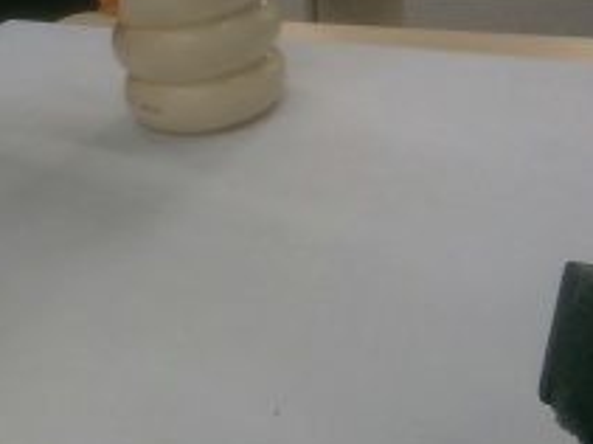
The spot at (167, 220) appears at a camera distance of 0.293 meters.
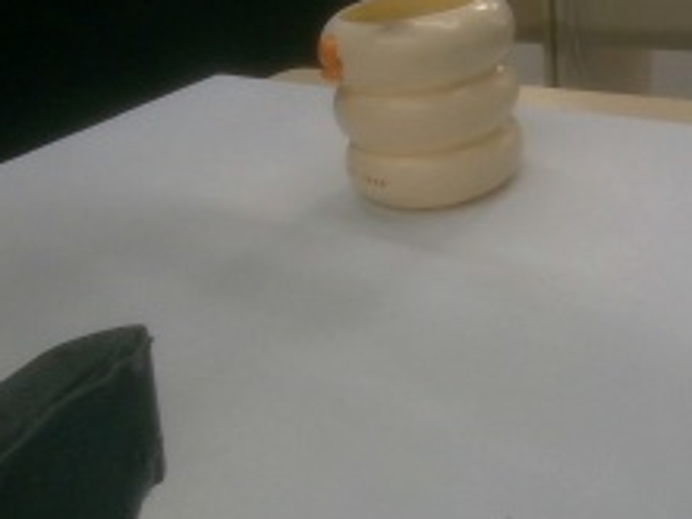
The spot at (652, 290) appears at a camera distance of 0.275 meters.
